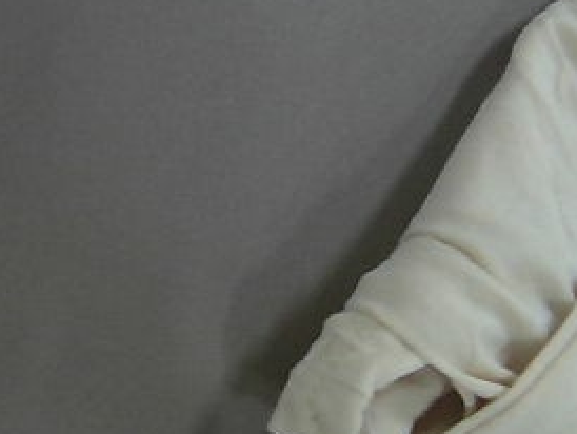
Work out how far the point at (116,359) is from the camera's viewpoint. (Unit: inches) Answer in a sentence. The point at (116,359) sits about 7.7 inches away.
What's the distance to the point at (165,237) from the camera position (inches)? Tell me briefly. Somewhere near 7.9 inches.
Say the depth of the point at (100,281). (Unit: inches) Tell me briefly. About 7.6 inches from the camera.
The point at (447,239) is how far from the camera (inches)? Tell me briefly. Depth: 8.2 inches.
